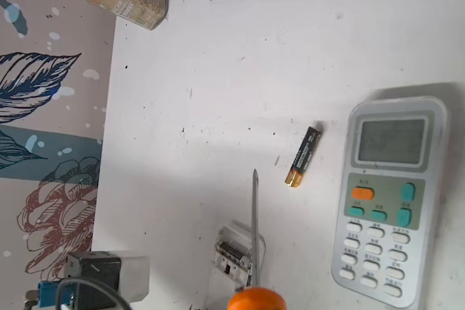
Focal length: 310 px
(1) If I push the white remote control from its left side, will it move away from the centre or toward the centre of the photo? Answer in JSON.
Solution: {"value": "away from the centre"}
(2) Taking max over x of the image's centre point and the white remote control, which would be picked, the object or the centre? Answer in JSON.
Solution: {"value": "the object"}
